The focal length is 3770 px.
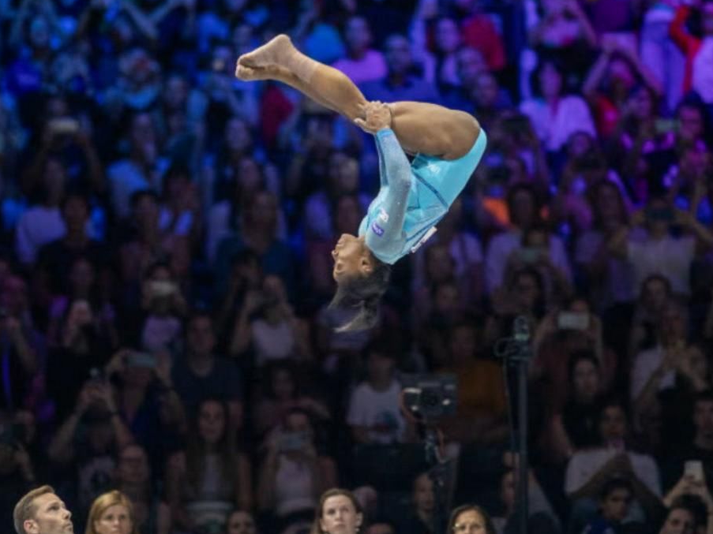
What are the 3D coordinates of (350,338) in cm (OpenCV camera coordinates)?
(-4, 42, 2219)

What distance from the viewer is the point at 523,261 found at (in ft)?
73.4

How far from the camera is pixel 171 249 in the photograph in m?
22.5

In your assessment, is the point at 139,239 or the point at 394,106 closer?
the point at 394,106

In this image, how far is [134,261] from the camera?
74.2ft

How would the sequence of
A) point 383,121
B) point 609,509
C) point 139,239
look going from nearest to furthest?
point 383,121, point 609,509, point 139,239

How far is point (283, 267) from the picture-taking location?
22.9 metres

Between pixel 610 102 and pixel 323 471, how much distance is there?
20.0 feet

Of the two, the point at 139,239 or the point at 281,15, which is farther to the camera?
the point at 281,15

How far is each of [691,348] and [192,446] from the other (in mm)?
2889

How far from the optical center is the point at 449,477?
63.2ft

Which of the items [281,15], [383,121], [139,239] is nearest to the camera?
[383,121]

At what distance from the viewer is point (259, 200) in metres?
23.0

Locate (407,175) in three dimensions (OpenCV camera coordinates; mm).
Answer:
(182, -326, 13413)

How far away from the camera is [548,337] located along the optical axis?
2146 cm

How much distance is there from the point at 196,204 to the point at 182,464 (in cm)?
369

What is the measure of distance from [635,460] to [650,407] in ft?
2.88

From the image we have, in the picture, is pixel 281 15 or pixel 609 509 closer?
pixel 609 509

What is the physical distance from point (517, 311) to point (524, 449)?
474 cm

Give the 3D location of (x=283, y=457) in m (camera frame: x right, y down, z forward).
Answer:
(-0.39, 1.02, 20.24)

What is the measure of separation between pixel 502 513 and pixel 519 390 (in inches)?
95.1

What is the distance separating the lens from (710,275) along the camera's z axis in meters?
22.7

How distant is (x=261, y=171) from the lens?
23.7m
